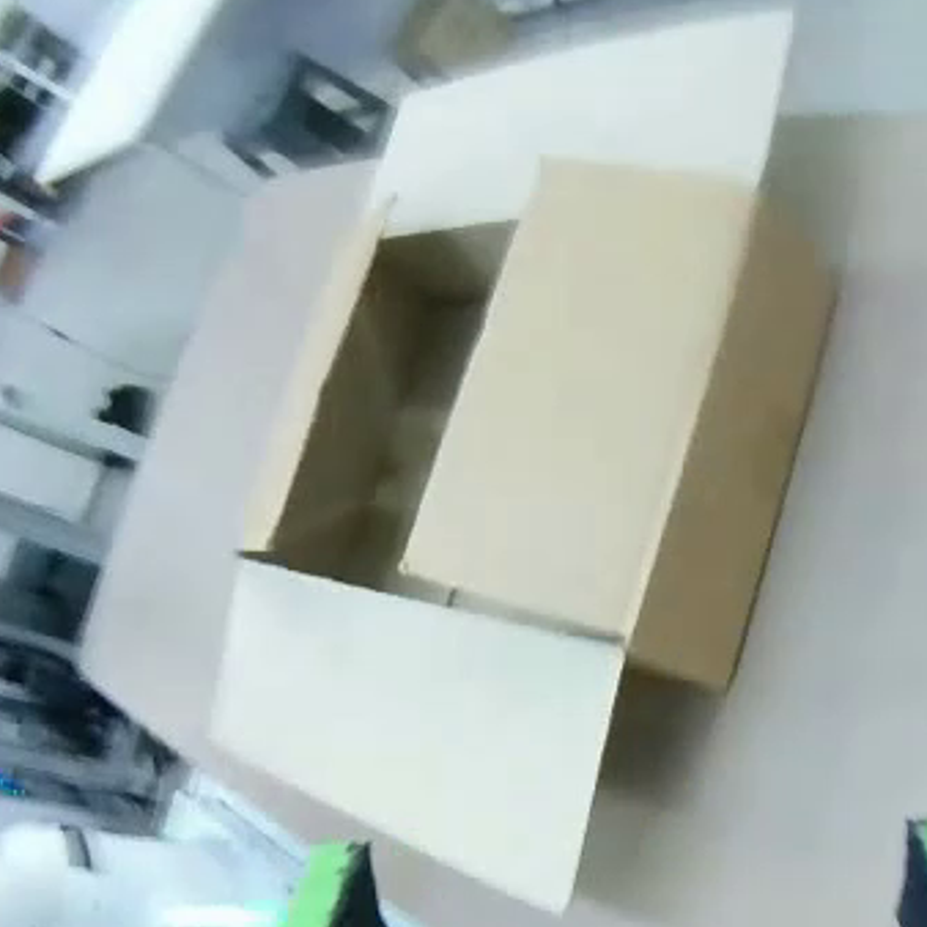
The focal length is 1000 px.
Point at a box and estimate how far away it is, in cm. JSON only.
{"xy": [525, 467], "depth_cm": 48.1}
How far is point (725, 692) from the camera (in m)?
0.53
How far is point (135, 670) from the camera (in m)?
0.92
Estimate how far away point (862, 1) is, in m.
1.72
